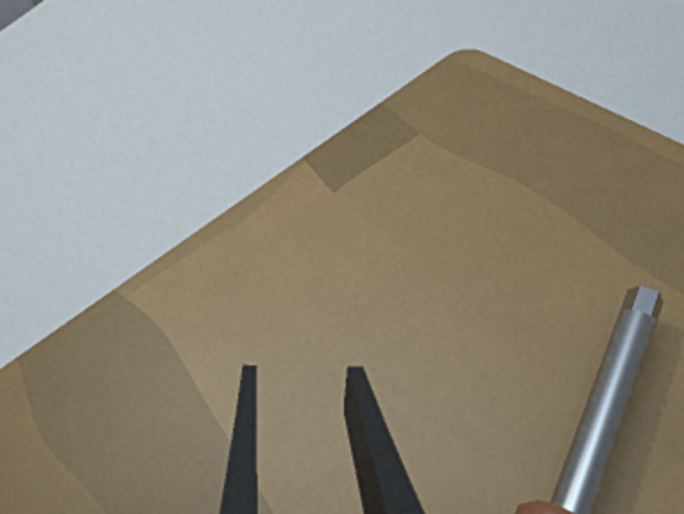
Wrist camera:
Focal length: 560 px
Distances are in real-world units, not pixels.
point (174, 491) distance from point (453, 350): 0.107m
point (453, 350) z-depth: 0.205m
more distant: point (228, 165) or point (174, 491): point (228, 165)
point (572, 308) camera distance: 0.210m
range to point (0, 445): 0.200m
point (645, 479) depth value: 0.178m
